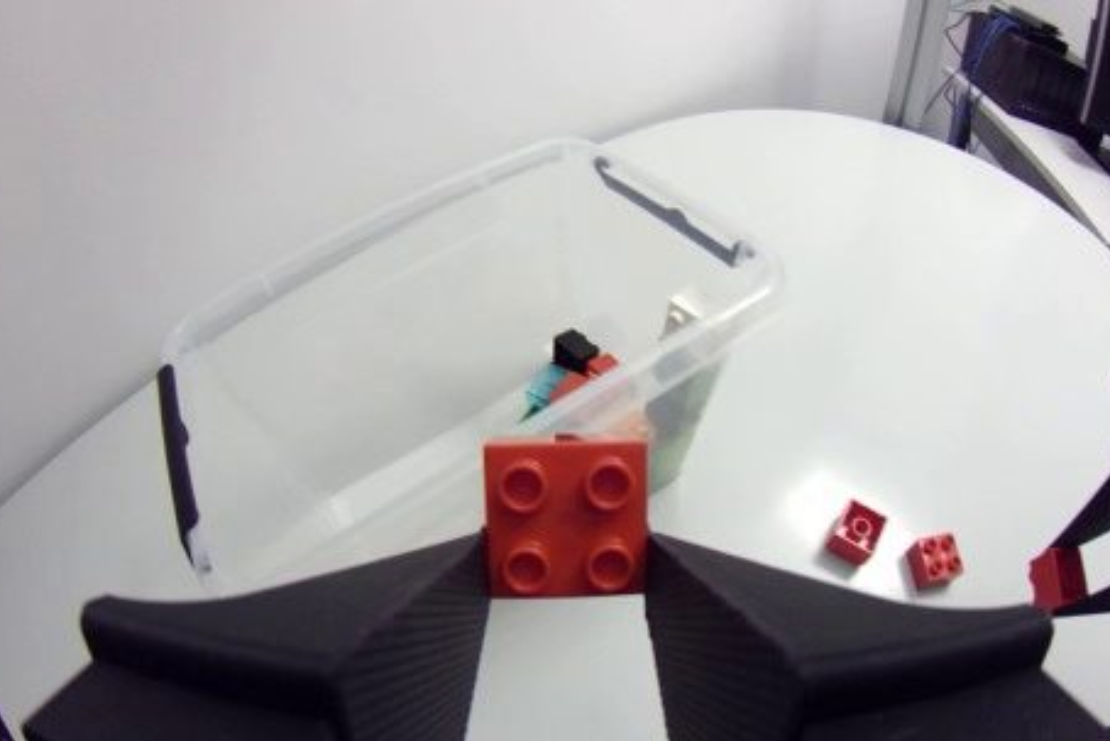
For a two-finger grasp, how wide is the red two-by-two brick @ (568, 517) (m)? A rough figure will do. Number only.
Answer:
0.03
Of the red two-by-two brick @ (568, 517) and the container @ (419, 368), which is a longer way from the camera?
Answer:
container
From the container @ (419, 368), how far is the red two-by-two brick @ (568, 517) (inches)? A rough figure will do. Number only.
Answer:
11
